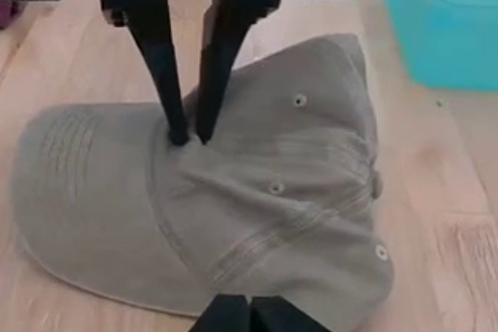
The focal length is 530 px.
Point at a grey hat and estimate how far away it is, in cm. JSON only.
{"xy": [165, 224], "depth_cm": 25.1}
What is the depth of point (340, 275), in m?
0.245
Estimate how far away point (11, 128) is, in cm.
35.3
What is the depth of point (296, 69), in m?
0.283
